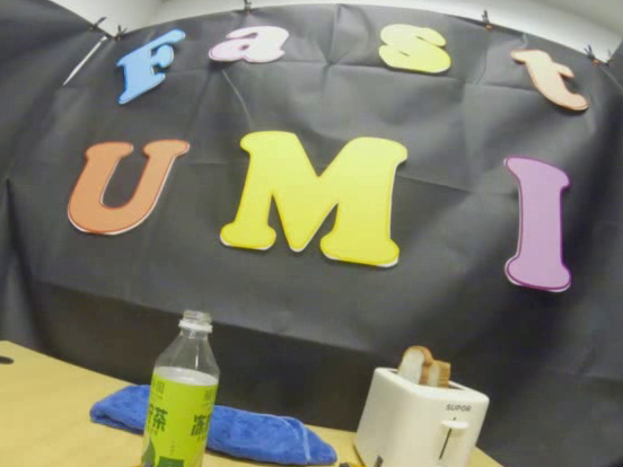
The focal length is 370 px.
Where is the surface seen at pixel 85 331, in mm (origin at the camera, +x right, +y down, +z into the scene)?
(-511, 231, 671)

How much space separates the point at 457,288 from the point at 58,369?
0.838 metres

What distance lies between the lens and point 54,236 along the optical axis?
780mm

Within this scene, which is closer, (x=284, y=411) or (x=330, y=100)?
(x=284, y=411)

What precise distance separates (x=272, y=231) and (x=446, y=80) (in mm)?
659

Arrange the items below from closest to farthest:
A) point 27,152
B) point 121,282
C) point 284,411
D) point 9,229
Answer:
point 284,411
point 121,282
point 9,229
point 27,152

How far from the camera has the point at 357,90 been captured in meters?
0.838

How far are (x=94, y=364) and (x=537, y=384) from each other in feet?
3.097

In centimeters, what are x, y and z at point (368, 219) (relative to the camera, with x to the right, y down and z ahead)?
(11.0, -3.3, 69.4)

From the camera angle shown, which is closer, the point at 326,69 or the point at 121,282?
the point at 121,282

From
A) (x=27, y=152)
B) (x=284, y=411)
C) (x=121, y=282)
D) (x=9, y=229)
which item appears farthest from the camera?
(x=27, y=152)

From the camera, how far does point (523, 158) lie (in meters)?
0.688

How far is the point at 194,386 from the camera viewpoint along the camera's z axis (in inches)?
10.38

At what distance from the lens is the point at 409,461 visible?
0.346 m

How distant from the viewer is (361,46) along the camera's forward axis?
3.000 ft

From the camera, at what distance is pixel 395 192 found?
711 millimetres

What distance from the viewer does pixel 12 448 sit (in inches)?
8.92

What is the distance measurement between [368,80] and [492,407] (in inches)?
34.44

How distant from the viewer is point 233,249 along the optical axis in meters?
0.699

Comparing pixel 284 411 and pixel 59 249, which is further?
pixel 59 249

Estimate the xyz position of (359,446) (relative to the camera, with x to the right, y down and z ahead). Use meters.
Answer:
(0.091, 0.373, 0.477)

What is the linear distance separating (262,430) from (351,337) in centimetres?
24.0

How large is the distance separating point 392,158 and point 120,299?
66.9cm
